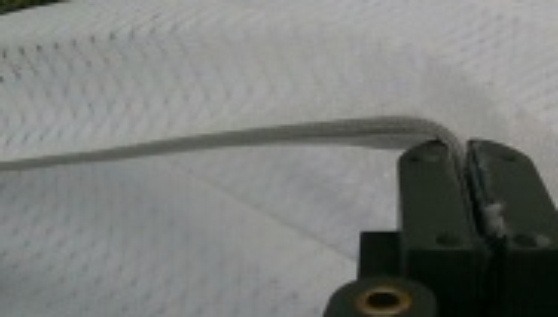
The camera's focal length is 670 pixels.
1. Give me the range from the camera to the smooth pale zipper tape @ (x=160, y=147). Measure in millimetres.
The depth is 196 millimetres.
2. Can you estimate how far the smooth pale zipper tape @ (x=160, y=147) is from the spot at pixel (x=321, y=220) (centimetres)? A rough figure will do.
approx 5 centimetres
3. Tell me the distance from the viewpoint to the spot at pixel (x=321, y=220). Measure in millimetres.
Roughly 191 millimetres.
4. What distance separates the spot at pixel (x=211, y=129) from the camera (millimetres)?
It's 186 millimetres away.
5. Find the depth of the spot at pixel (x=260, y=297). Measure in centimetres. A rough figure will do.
The spot at pixel (x=260, y=297) sits about 18 centimetres away.
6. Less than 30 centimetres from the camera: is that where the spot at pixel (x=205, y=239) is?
yes
